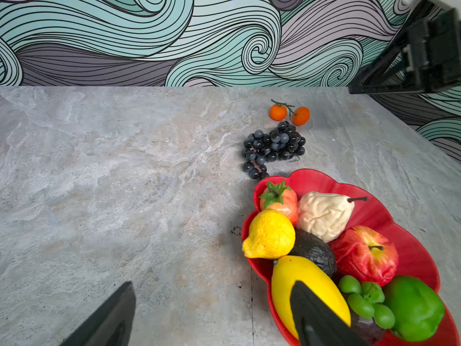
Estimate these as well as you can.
Find the distance between the lemon seen at 269,242 and the camera. Say it as you would aloud.
Answer:
Eight inches.
Are my finger tips less than 20 inches off from the dark avocado seen at 309,246?
Answer:
Yep.
How far do I need to slide sideways to line up with the red scalloped fruit bowl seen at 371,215? Say it as you would aloud.
Answer:
Right: ten inches.
How far is it, along the gripper's heading, from the fingertips to the small red fruit seen at 367,257? Say it as you would aloud.
Answer:
Four inches.
For the next grasp on the lemon seen at 269,242, shift left or shift right?
Answer:
Right.
Left or right: where is the small red fruit seen at 367,257 relative to the jaws?
Answer:
Right.
Measured only along the gripper's pointing direction, how far away from the fingertips is the red scalloped fruit bowl? Say it as you would aloud.
Answer:
Seven inches.
